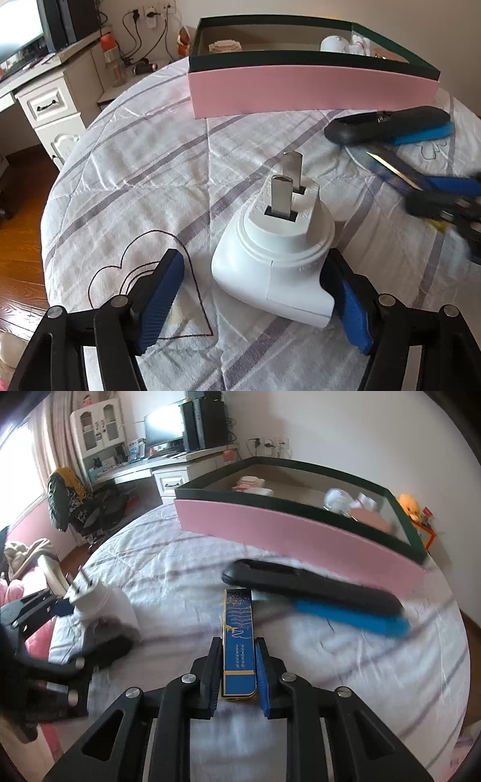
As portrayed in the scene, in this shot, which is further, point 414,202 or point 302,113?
point 302,113

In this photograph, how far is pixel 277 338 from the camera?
0.302 ft

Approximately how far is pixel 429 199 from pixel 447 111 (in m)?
0.23

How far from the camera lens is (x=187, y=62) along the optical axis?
306 millimetres

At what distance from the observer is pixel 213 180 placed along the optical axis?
155 mm

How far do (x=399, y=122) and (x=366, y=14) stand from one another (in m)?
1.41

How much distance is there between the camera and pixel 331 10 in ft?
3.16

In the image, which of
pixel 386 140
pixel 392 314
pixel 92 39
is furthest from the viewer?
pixel 92 39

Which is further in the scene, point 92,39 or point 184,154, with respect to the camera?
point 92,39

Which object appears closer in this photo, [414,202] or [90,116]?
[414,202]

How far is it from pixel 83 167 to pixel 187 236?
0.12 m

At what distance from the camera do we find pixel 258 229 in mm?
81

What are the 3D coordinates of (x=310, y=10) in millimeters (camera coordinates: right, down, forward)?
(361, -987, 968)

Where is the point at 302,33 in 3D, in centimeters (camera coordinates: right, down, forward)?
(10.5, -27.9, 33.9)

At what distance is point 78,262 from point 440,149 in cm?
30.7

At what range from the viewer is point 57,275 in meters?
0.11

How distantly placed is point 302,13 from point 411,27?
0.79 meters

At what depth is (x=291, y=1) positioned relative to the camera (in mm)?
932

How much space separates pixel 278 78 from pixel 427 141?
15.8cm

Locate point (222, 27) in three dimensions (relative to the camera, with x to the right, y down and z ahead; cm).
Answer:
(-3.2, -27.2, 32.1)

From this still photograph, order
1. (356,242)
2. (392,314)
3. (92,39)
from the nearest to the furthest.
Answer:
(392,314) → (356,242) → (92,39)

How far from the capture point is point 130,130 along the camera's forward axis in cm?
19.7

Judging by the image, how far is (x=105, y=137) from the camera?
0.19 m
